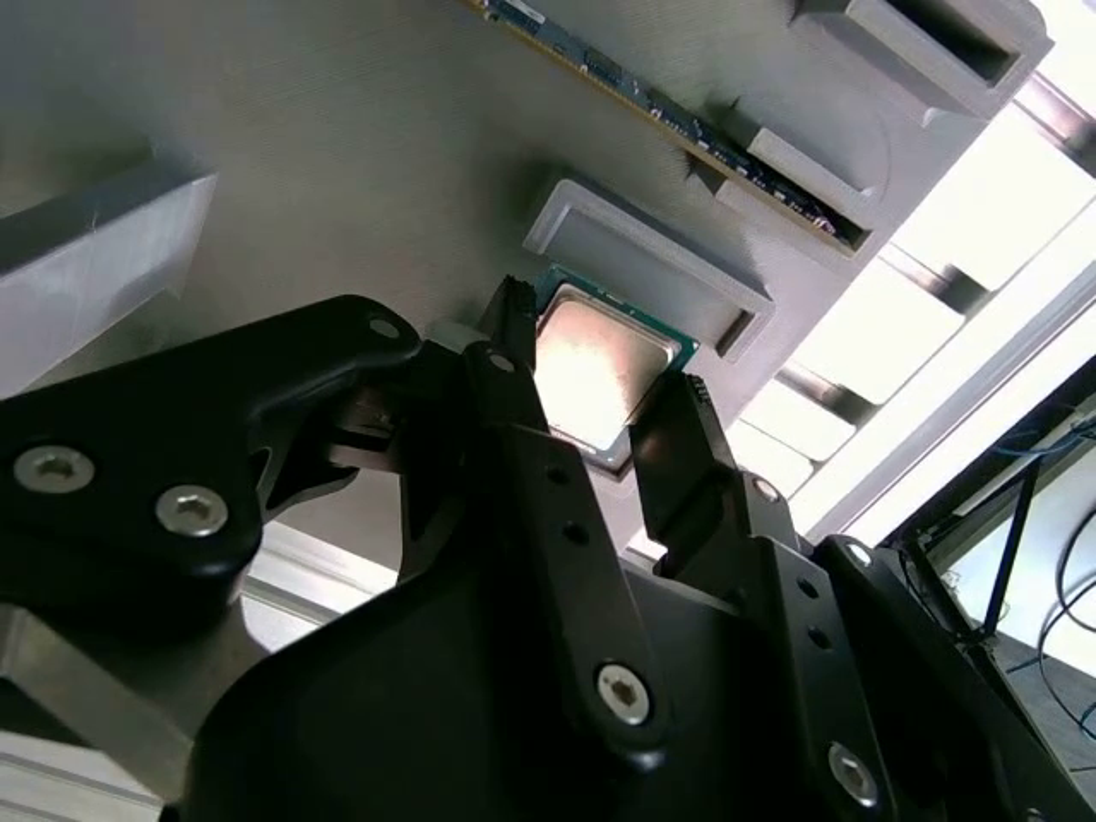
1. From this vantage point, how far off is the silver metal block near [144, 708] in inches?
2.3
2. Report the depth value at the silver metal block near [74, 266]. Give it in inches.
4.6
